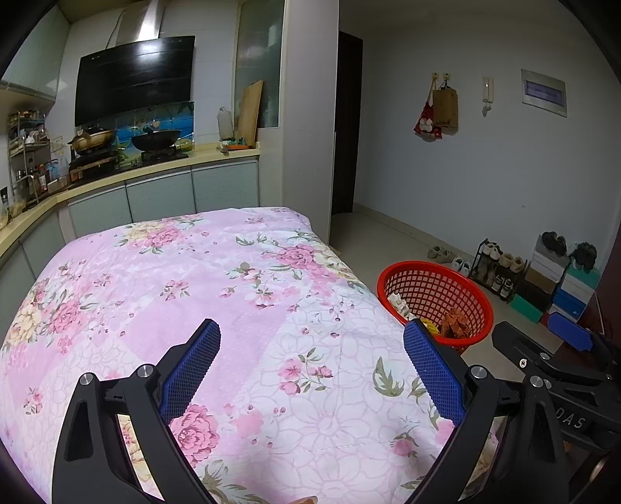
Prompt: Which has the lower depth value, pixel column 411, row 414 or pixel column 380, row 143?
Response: Pixel column 411, row 414

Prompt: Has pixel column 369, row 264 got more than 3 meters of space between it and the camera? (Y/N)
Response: N

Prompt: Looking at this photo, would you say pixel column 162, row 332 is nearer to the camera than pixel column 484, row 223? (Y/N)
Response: Y

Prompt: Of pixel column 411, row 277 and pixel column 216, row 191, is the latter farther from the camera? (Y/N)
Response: Y

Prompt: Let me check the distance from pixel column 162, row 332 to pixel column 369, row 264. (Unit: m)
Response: About 1.57 meters

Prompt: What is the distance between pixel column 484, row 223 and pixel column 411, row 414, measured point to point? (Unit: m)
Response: About 1.92 meters

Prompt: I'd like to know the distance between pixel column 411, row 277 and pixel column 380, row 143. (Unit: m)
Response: About 2.14 meters

